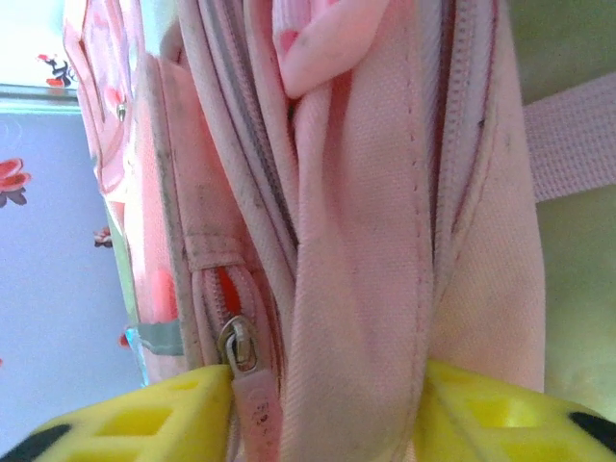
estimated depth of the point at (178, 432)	6 centimeters
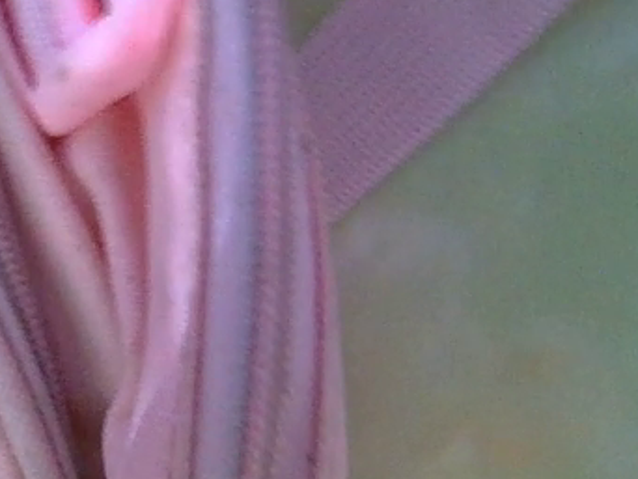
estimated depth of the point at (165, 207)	9 centimeters
